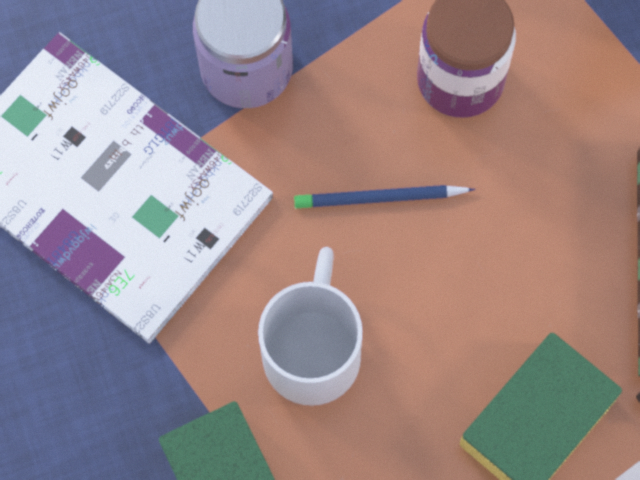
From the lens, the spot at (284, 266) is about 1.3 m away.
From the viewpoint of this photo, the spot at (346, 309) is 1.2 m away.
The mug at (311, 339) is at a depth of 1.3 m.
